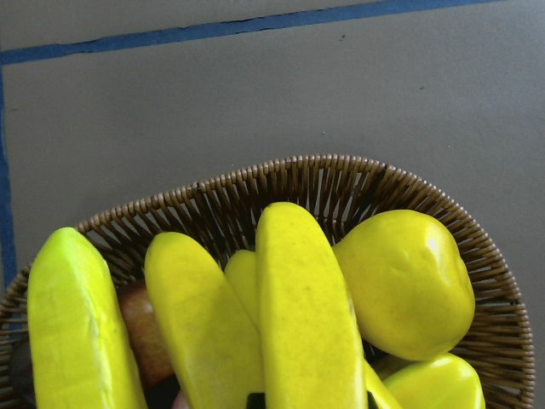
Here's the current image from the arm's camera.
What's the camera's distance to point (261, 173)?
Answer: 0.221 metres.
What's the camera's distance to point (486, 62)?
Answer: 0.273 metres.
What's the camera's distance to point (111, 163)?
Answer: 0.268 metres.
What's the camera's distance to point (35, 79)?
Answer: 0.272 metres.
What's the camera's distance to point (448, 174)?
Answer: 0.268 metres.
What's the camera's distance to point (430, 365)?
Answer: 0.204 metres.
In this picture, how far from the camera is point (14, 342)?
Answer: 0.221 metres.
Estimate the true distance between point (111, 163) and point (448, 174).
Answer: 0.229 metres.
